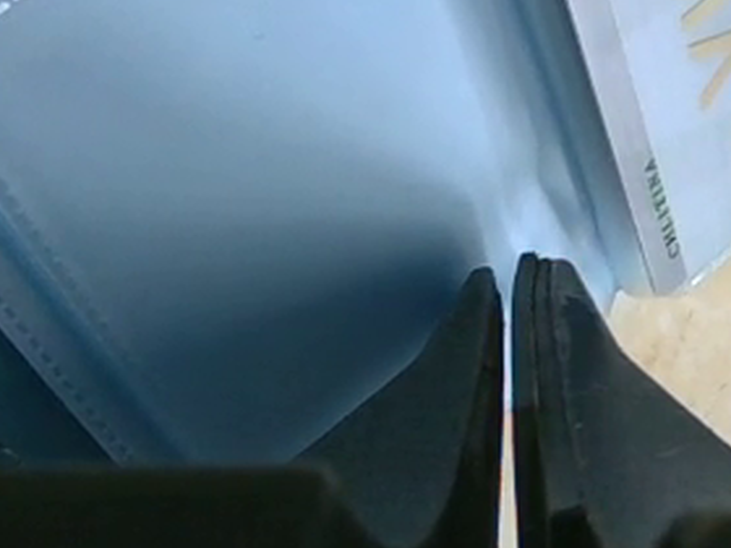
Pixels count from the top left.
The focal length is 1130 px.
How far into the scene is point (137, 262), counting from the camera? Measure in cm. No need to be exact. Digits only.
11
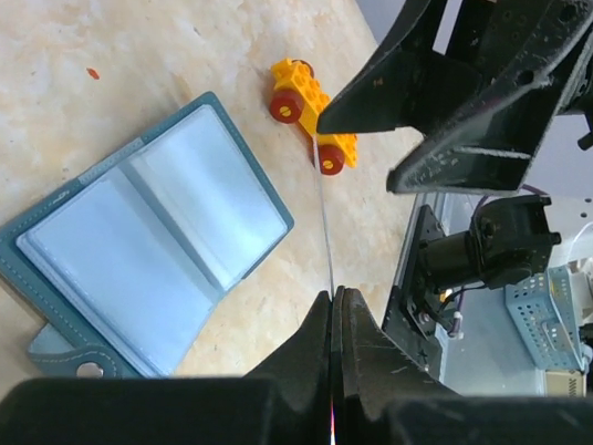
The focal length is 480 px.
How far into the scene is point (574, 275), counting from the camera? Measure in cm. No need to be exact. Digits only.
134
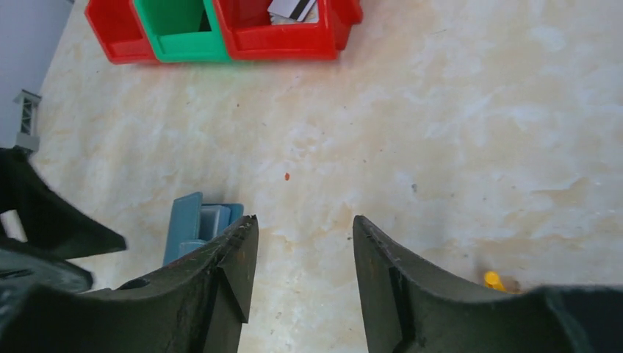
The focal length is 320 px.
How far into the scene is point (322, 47), counting from the camera? Measure in cm. No need to be exact. Digits only.
26
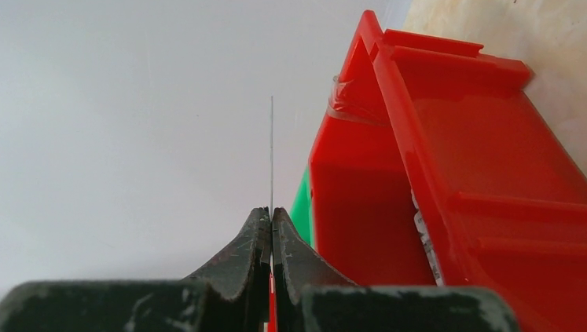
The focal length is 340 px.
How far into the scene is point (531, 25), counting from the camera? Measure in cm. No need to be exact. Digits only.
17
